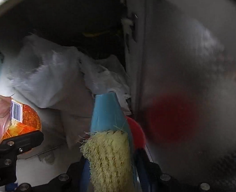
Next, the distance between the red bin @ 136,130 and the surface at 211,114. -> 38.9 cm
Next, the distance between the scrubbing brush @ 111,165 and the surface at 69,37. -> 44.8 cm
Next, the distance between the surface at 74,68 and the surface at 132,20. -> 19.5 cm
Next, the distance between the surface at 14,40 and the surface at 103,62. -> 30.5 cm
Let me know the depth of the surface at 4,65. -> The surface at 4,65 sits about 26.4 cm away.
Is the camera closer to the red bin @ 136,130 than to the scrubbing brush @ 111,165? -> no
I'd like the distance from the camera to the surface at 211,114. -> Depth: 11.6 cm.
